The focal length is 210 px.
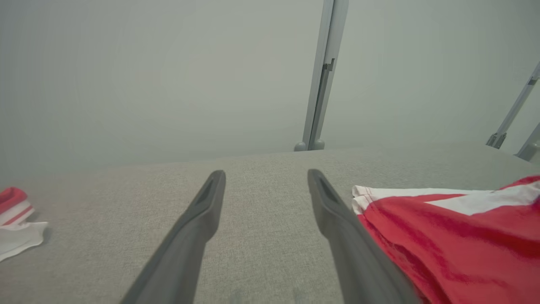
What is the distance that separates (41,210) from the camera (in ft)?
0.776

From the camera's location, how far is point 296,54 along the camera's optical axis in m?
0.565

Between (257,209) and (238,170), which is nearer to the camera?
(257,209)

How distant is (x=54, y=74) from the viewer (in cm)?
43.8

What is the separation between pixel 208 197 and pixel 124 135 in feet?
1.952

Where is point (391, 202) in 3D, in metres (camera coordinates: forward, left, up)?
(0.236, -0.140, -0.047)

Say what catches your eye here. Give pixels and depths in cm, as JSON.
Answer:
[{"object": "garment", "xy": [455, 236], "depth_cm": 20.6}]

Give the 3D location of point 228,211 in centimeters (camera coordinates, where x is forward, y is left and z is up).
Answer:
(24.4, 4.8, -6.0)

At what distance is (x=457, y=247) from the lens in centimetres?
19.4

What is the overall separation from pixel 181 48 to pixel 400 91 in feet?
2.299

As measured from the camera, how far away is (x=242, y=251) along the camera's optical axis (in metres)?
0.199

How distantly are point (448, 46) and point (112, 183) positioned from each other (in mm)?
990

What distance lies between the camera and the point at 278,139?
0.688 metres

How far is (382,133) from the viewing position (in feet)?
2.595

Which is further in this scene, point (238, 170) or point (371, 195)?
point (238, 170)

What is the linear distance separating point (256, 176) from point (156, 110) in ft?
1.277

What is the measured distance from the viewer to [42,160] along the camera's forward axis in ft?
1.703
